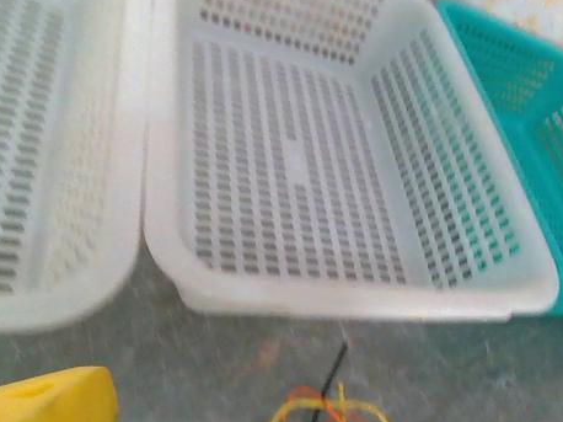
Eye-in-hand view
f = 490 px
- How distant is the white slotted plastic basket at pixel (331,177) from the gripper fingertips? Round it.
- 33 centimetres
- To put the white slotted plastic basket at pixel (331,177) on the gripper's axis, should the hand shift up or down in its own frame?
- down
